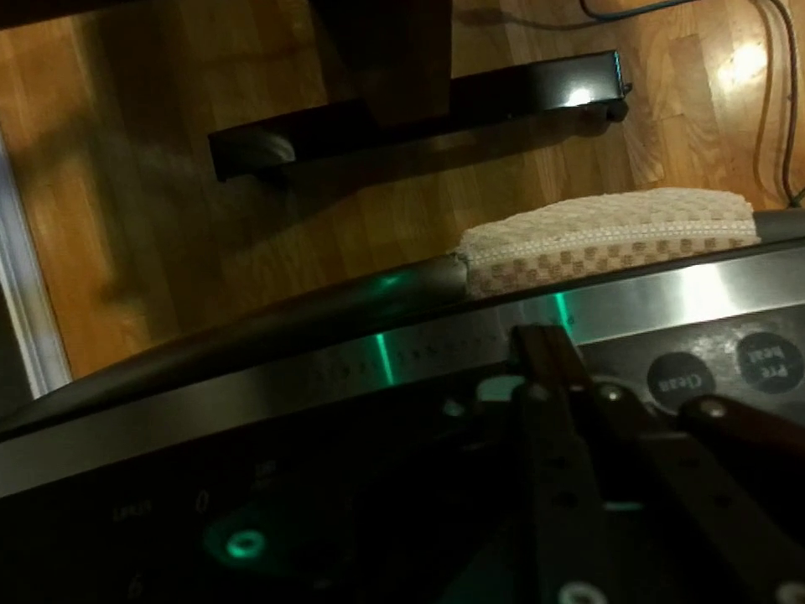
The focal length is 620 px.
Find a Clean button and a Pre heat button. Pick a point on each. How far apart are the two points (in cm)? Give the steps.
Clean button: at (681, 381), depth ~ 17.6 cm
Pre heat button: at (771, 361), depth ~ 17.5 cm
Difference across the image ~ 2.6 cm
Depth difference = 17.6 - 17.5 = 0.1 cm
Distance = sqrt(difference across the image**2 + depth difference**2) = sqrt(2.6**2 + 0.1**2) = 2.6 cm
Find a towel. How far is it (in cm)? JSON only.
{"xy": [611, 239], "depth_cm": 32.3}
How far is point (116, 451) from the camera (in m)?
0.190
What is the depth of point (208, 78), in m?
1.020
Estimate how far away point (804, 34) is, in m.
0.986
